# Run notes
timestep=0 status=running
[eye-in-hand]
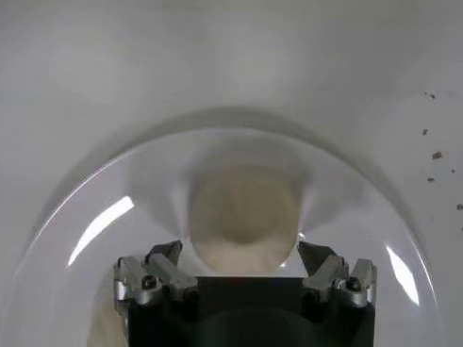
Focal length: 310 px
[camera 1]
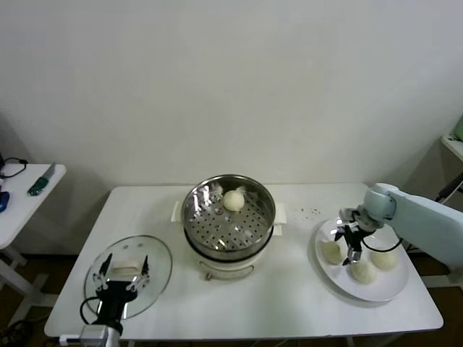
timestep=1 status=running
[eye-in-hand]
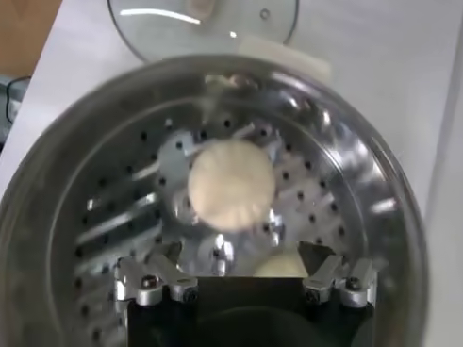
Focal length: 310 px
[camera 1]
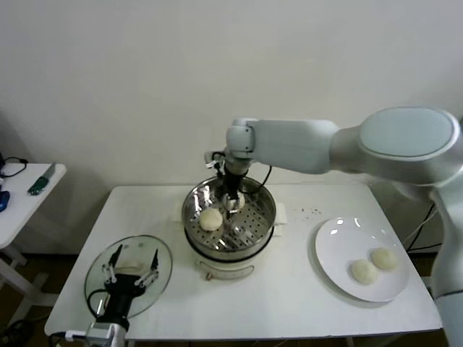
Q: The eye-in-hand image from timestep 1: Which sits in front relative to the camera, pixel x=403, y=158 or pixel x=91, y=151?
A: Pixel x=91, y=151.
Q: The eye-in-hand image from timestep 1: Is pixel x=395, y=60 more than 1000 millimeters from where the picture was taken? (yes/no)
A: No.
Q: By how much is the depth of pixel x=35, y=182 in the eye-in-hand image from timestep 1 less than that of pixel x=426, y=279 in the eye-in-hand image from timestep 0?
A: 42 millimeters.
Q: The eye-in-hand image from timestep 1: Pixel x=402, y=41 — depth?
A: 490 millimeters.
